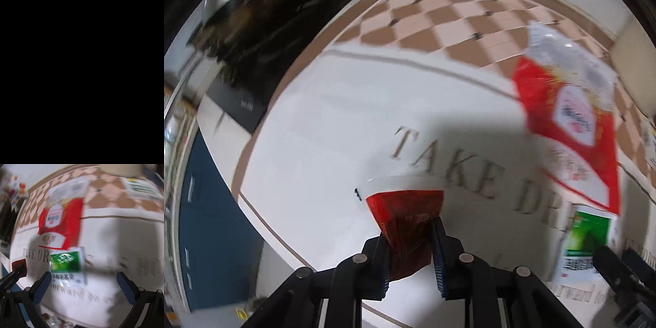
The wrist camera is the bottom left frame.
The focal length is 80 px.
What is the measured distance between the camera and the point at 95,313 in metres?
0.10

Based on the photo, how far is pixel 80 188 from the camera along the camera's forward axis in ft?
0.53

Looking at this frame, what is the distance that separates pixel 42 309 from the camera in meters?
0.14

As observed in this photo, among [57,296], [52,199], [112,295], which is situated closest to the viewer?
[112,295]

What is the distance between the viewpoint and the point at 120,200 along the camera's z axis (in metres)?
0.12

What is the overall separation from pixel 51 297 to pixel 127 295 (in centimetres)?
14.6

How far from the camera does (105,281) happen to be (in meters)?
0.10

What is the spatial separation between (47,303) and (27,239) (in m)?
0.20

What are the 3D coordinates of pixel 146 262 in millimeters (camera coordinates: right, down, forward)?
(94, 22, 84)

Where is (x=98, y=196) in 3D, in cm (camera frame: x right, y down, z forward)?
(3.3, -10.1, 13.6)

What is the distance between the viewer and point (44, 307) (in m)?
0.14

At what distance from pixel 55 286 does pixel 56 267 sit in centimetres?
3.9

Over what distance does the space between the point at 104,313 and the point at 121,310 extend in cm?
2.8

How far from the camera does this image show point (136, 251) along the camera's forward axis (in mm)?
95

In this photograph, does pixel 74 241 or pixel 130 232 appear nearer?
pixel 130 232

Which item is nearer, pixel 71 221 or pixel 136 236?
pixel 136 236

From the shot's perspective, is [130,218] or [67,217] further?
[67,217]

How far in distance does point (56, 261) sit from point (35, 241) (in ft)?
0.33

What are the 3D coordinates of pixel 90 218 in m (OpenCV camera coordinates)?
(0.014, -0.049, 0.132)

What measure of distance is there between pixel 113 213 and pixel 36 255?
7.59 inches

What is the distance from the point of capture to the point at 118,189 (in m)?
0.12

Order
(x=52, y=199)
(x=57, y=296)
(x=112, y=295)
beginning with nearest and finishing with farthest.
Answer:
(x=112, y=295) → (x=57, y=296) → (x=52, y=199)

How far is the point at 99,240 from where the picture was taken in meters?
0.12
